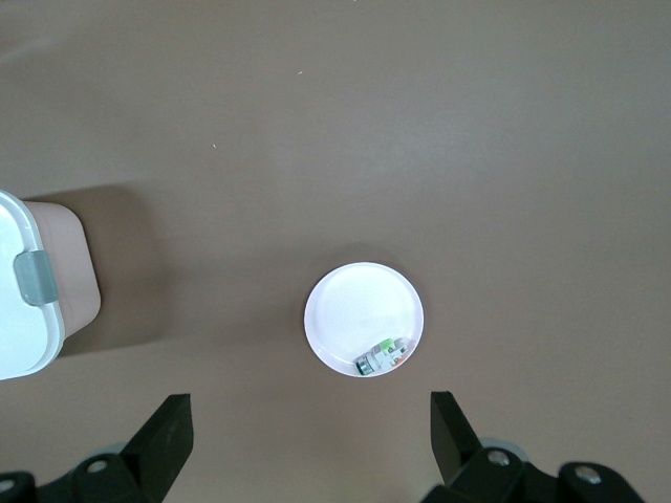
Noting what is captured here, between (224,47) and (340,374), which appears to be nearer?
(224,47)

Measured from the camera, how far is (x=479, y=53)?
58.5 centimetres

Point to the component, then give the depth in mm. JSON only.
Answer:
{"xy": [383, 357], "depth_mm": 628}

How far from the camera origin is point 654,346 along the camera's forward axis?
0.647 metres

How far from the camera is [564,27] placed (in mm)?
577

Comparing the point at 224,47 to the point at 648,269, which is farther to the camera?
the point at 648,269

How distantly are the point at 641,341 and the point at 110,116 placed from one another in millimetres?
901

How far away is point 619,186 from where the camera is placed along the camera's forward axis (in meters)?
0.610

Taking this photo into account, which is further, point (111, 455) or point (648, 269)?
point (648, 269)

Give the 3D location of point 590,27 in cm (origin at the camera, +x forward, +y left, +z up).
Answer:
(57.7, -36.3, 32.4)

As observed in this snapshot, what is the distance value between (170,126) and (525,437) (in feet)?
2.490

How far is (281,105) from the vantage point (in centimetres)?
60.0

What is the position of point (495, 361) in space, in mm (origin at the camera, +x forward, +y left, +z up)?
(655, -255, -175)

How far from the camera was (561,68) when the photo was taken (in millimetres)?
586

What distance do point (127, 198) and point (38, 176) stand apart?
14.1 centimetres

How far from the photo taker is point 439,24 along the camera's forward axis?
0.579 metres

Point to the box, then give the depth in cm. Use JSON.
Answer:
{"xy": [23, 304], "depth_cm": 48.8}

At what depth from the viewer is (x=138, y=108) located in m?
0.604

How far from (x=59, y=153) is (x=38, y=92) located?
91mm
